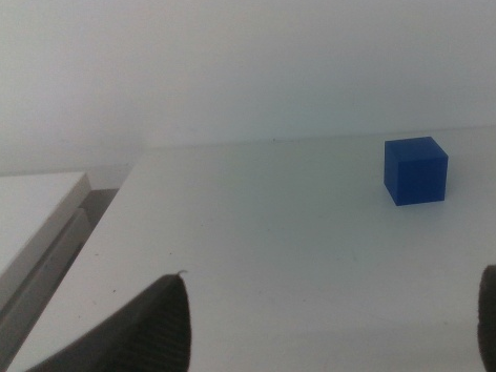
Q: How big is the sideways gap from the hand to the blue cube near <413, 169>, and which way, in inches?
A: 3.5 in right to line up with the blue cube near <413, 169>.
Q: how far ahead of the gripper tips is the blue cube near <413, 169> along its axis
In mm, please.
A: Looks like 330 mm.
